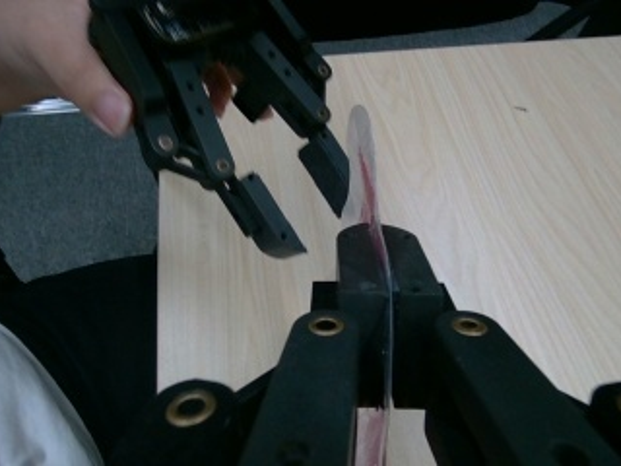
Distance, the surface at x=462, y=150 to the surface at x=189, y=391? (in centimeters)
~40.4cm
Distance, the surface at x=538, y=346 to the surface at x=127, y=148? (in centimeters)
~114.9cm
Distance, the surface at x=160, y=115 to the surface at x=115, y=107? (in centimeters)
~1.6cm
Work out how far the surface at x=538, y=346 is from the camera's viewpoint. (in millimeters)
~315mm
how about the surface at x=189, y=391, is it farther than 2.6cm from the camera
yep
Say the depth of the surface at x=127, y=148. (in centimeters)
~118.6cm
